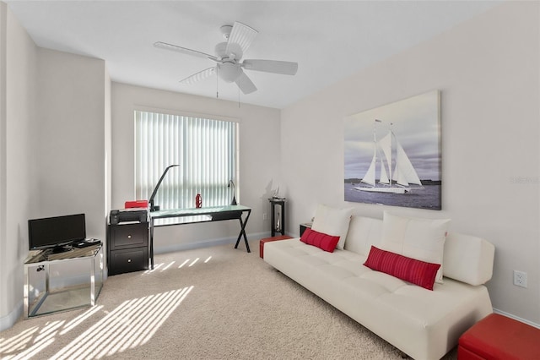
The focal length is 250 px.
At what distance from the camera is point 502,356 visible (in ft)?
4.37

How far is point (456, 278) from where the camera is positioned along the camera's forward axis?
202cm

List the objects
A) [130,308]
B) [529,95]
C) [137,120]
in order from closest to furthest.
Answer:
1. [529,95]
2. [130,308]
3. [137,120]

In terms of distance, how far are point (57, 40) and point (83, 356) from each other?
9.51 ft

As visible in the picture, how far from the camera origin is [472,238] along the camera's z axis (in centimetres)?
204

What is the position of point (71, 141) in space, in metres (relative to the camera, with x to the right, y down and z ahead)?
(-2.24, -0.43, 2.79)

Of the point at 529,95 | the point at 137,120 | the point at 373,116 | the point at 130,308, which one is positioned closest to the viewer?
the point at 529,95

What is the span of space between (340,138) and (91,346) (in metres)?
3.46

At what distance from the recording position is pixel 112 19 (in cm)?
220

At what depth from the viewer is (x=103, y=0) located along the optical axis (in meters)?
1.96

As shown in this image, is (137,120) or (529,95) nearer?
(529,95)

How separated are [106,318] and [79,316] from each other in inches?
10.0

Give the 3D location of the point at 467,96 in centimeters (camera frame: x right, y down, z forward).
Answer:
(180, -76, 225)

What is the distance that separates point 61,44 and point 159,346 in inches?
121

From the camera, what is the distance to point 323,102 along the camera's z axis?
3.91 meters

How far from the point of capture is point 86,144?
2.86m

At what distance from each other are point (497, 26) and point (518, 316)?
2370mm

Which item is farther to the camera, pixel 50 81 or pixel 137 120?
pixel 137 120

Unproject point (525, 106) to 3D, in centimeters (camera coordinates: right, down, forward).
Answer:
(199, -57, 193)

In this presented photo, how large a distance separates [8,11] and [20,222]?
71.1 inches

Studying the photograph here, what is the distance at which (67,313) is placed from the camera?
2.26 metres

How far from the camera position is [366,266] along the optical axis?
2.41 meters

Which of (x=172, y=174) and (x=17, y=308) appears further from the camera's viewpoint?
(x=172, y=174)
